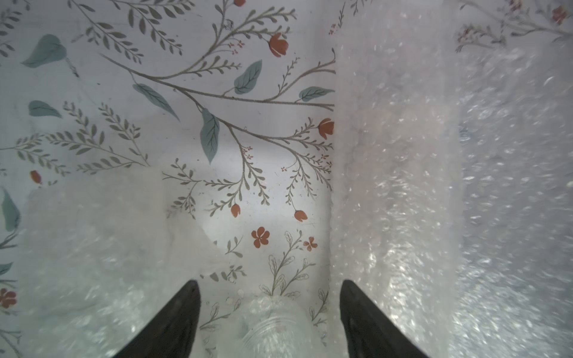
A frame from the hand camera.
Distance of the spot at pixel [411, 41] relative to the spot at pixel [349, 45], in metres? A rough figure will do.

The 3D distance between the spot at pixel [349, 45] and the spot at pixel [411, 41] comes to 0.05 metres.

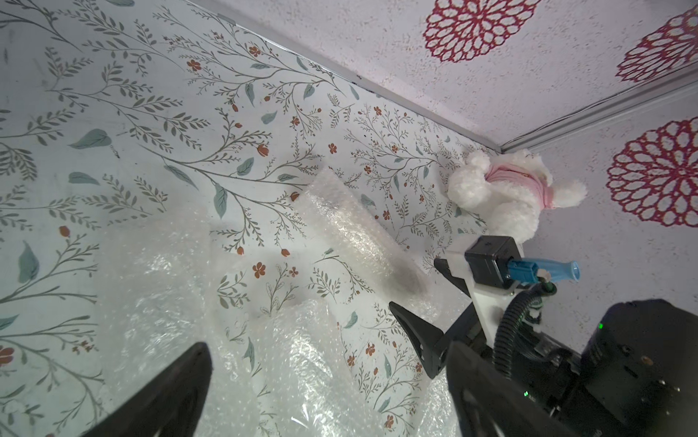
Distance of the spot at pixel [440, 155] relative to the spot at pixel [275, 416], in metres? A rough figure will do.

The 3D distance between the spot at pixel [275, 416] and the spot at pixel [440, 155] comes to 0.52 metres.

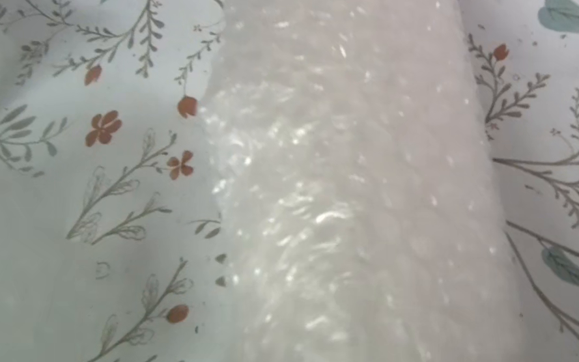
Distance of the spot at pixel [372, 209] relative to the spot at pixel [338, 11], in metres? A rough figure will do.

The 3D distance between the spot at pixel [338, 11] and the spot at pixel [372, 209] comes to 0.06 metres.

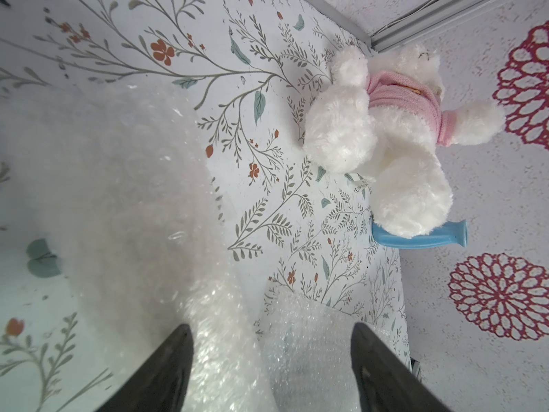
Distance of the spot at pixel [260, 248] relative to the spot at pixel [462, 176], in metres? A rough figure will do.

The 3D distance between the spot at pixel [462, 176] and the spot at pixel [260, 248] comes to 0.50 metres.

